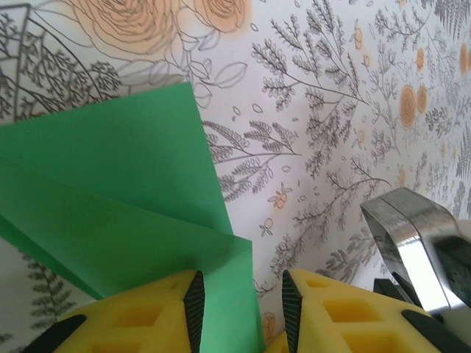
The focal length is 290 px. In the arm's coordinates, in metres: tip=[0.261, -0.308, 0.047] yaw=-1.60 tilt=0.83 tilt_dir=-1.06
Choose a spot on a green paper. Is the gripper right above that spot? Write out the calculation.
Green paper: pixel (120, 246)
Going straight down, the gripper lands at: (228, 275)
Error right in the image ≈ -0.035 m
Error up in the image ≈ 0.017 m
Image right, in the arm's axes = (cos(yaw), sin(yaw)) = (cos(-1.60), sin(-1.60)) = (-0.029, -1.000)
Image up, in the arm's axes = (-sin(yaw), cos(yaw)) = (1.000, -0.029)
Move = error right × image right + error up × image up = -0.035 × (-0.029, -1.000) + 0.017 × (1.000, -0.029) = (0.018, 0.035) m
Goal = tip + move = (0.261, -0.308) + (0.018, 0.035) = (0.279, -0.273) m
Distance to move = √(0.018² + 0.035²) = 0.039 m
Lined up (within 0.02 m)? 0.039 ≥ 0.02, so no
